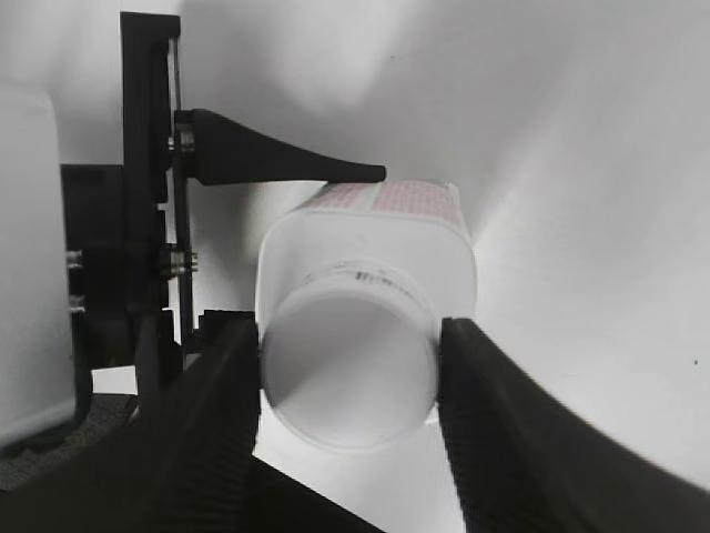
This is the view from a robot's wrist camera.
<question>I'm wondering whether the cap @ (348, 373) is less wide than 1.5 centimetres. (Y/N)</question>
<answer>N.</answer>
